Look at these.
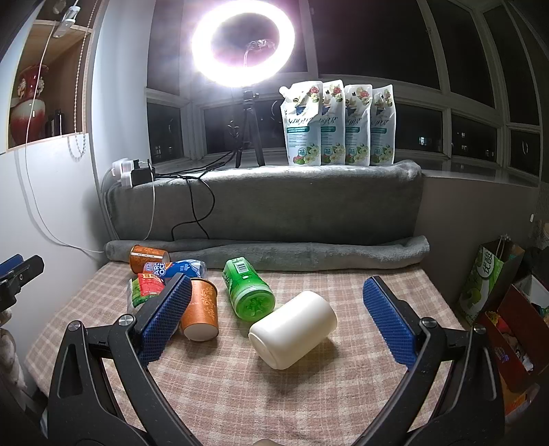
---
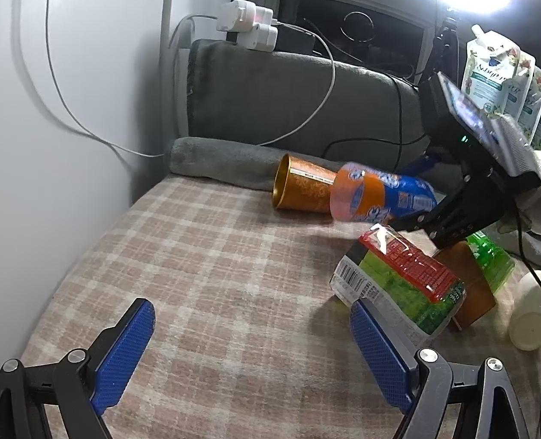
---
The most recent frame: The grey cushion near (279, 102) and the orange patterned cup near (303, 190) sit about 5.9 in from each other.
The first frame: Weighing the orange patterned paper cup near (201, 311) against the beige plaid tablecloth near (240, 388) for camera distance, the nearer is the beige plaid tablecloth.
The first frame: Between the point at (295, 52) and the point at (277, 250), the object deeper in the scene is the point at (295, 52).
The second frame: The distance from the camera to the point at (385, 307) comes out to 6.7 in.
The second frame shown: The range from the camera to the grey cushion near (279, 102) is 14.2 in.
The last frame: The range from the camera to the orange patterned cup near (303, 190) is 12.0 in.
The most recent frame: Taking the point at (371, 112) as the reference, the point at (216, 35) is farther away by 5.2 in.
